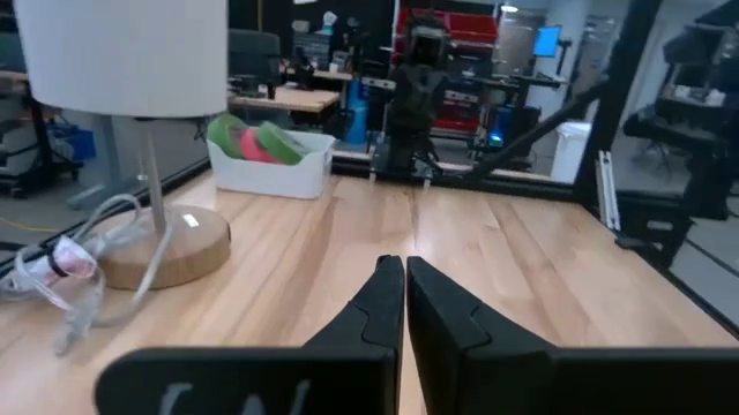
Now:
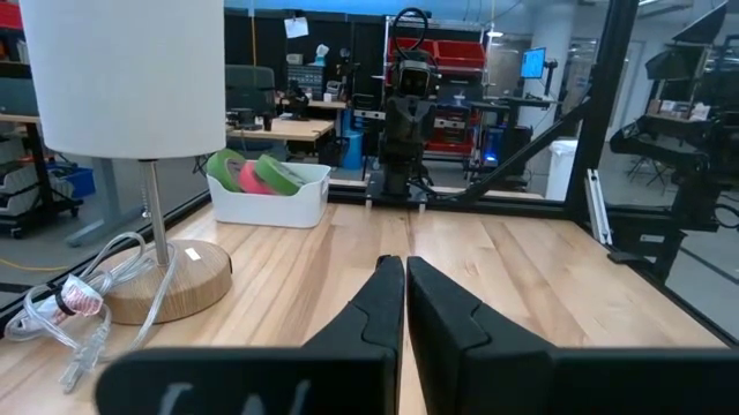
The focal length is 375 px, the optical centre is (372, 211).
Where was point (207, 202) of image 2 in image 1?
[207, 168]
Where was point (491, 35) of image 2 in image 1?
[505, 9]
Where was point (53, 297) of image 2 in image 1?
[45, 258]
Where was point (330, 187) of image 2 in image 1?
[334, 158]
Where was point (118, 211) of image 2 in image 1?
[118, 175]
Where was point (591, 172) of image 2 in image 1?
[603, 154]
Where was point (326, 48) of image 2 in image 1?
[334, 17]
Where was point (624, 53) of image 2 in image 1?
[647, 33]
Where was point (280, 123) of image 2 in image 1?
[284, 92]
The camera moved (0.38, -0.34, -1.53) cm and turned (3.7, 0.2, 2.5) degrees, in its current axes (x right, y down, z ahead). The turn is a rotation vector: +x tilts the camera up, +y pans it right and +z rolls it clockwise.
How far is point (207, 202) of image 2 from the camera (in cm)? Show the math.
In image 1: (207, 168)
Lens distortion: small
With the camera's turn undone = (207, 168) rotated by (-3.7, -0.2, -2.5) degrees = (205, 200)
Shift in x = 205 - 207 = -2 px, too small to triangulate
Estimated depth ≈ 72.6 cm
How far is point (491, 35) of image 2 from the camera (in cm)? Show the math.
In image 1: (505, 9)
Lens distortion: small
With the camera's turn undone = (505, 9) rotated by (-3.7, -0.2, -2.5) degrees = (491, 34)
Shift in y = 34 - 35 = -1 px, too small to triangulate
Estimated depth ≈ 480.8 cm
